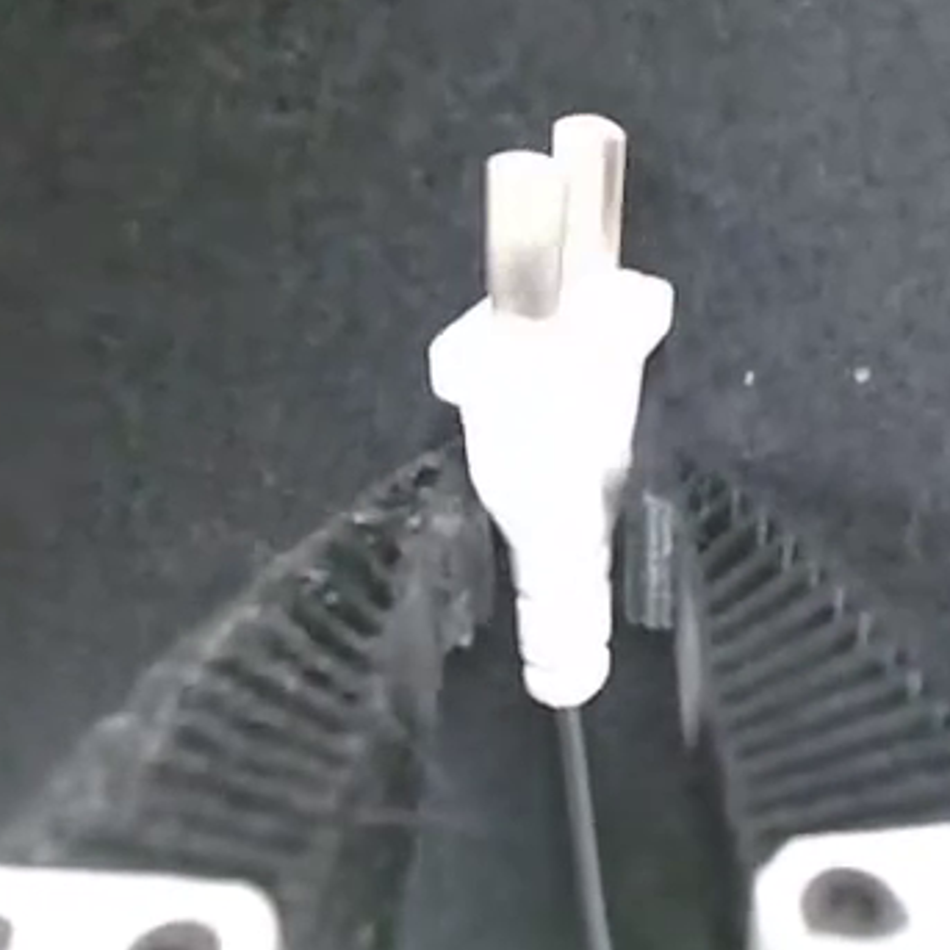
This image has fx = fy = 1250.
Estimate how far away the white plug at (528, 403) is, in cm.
11.6
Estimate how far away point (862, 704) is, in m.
0.09
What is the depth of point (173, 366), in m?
0.12
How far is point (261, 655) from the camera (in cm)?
9.4
